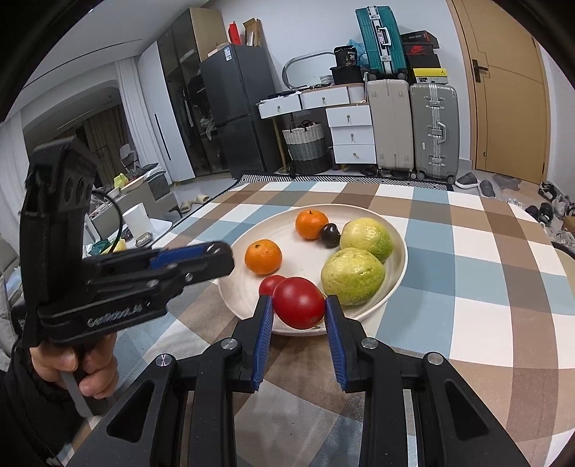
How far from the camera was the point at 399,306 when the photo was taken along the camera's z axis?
0.640 ft

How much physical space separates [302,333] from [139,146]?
4.259m

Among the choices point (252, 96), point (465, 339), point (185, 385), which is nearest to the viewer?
point (185, 385)

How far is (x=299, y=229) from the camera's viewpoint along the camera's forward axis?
300mm

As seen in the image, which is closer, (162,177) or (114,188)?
(114,188)

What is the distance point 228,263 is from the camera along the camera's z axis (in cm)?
15.1

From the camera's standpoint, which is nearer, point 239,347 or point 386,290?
point 239,347

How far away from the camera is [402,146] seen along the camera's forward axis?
5.055ft

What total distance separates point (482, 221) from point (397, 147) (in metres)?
1.616

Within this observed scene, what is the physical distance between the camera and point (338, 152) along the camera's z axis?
74.42 inches

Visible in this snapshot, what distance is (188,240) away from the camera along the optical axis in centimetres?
41.1

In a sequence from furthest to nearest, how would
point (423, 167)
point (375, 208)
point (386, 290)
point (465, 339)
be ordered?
point (423, 167), point (375, 208), point (386, 290), point (465, 339)

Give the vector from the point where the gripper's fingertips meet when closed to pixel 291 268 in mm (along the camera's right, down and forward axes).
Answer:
(-9, -11, 143)

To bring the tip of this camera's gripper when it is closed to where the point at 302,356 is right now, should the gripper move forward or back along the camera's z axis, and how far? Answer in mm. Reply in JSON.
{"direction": "forward", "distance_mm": 48}

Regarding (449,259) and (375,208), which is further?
(375,208)

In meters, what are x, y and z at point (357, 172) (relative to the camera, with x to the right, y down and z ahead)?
(0.562, -0.713, 1.938)

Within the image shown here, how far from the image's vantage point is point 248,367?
0.229 feet

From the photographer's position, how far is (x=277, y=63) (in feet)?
6.084

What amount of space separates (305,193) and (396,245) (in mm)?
273

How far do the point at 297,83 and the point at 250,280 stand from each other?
2490mm

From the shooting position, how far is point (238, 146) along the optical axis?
2.278 metres

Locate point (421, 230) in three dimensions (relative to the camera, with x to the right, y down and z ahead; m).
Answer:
(0.178, -0.026, 0.281)

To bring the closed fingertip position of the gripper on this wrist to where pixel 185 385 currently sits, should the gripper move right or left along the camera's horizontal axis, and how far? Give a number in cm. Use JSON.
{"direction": "left", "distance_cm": 4.4}

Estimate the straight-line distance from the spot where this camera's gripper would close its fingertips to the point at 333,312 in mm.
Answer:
32

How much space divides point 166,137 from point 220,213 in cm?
355.0

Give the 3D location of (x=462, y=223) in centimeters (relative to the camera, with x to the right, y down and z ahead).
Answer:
(25.5, -3.9, 27.1)

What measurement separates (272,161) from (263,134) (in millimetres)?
327
